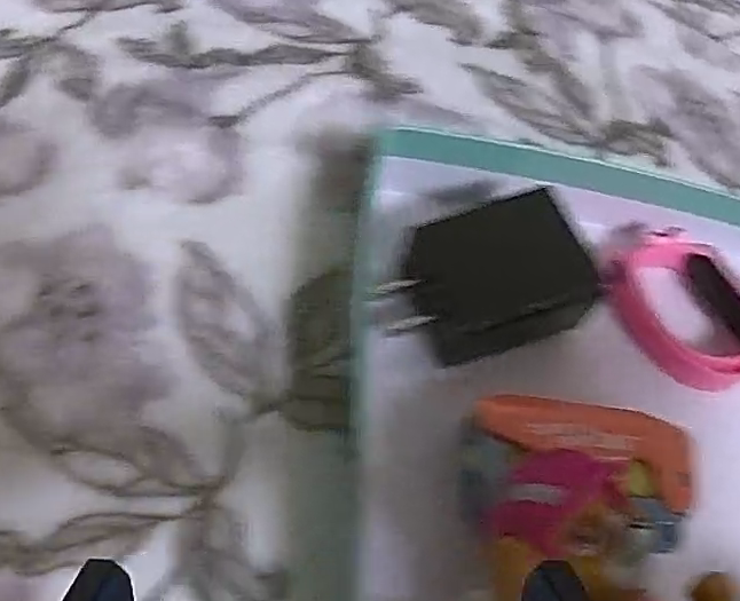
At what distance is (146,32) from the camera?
0.876 feet

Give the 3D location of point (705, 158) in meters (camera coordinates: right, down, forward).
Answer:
(0.156, -0.070, 0.300)

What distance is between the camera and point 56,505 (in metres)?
0.173

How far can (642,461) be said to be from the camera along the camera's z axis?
0.189 m

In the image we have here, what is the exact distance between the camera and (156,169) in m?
0.233

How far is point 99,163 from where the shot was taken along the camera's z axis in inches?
9.07

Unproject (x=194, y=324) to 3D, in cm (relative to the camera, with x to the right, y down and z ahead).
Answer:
(-5.3, 0.7, 20.8)

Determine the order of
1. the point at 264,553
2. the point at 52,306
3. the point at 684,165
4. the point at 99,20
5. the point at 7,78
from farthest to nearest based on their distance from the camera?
the point at 684,165
the point at 99,20
the point at 7,78
the point at 52,306
the point at 264,553

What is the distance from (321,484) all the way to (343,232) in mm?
86

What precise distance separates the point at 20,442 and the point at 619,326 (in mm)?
198

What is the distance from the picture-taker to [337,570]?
0.594ft

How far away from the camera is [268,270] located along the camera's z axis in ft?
0.729

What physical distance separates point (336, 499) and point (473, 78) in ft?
0.615

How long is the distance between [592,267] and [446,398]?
0.198 ft

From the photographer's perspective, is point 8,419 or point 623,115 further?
point 623,115

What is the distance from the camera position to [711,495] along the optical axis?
21.3 cm

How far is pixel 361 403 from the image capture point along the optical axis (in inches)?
6.97

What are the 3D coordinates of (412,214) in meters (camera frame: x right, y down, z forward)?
(0.015, -0.030, 0.241)

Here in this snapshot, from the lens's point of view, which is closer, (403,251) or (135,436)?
(135,436)

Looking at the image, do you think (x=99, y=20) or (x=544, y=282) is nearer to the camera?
(x=544, y=282)

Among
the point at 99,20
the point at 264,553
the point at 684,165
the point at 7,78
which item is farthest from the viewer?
the point at 684,165

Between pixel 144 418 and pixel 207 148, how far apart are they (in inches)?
3.99

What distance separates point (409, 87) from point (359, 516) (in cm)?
17.5
